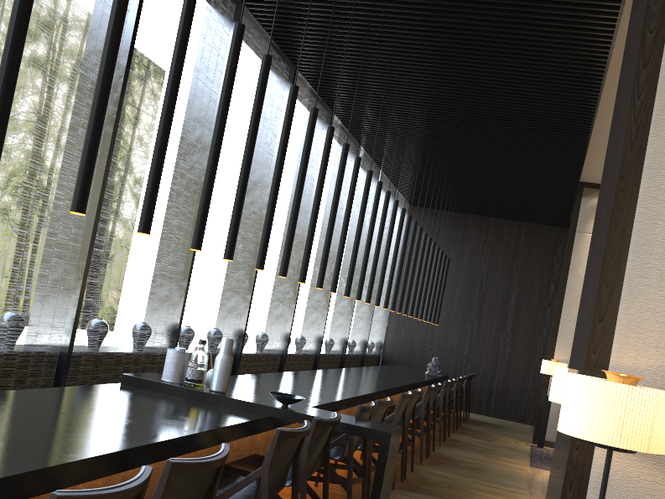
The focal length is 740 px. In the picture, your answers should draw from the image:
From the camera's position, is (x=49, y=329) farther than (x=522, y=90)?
No

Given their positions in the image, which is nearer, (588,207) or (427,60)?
(427,60)

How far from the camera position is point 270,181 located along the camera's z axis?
8.09m

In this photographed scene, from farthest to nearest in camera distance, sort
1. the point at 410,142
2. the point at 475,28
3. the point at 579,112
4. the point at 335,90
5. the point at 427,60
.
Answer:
the point at 410,142
the point at 335,90
the point at 579,112
the point at 427,60
the point at 475,28

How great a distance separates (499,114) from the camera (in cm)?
835

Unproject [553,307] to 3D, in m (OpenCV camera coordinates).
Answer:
(4.33, 1.13, 14.33)

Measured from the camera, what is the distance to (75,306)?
5.08m

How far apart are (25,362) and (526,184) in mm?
8564

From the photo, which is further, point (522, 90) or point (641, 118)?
point (522, 90)

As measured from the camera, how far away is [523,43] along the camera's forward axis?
20.7 feet

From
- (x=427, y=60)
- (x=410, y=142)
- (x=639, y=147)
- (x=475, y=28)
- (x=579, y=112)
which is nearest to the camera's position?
(x=639, y=147)

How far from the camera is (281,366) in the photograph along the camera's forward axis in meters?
9.34

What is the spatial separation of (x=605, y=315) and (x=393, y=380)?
6.87 m

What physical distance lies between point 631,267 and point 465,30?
13.0 ft

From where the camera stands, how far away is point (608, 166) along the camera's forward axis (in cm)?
365

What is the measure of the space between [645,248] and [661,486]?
914 mm

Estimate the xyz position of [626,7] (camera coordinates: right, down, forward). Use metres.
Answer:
(2.32, -1.90, 5.87)

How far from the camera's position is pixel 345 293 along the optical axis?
721cm

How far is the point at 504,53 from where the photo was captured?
6646 millimetres

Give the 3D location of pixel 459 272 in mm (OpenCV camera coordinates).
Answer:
(2580, 459, 14912)

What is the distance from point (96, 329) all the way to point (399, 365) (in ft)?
33.4

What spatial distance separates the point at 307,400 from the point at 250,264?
8.79ft

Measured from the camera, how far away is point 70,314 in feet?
16.7
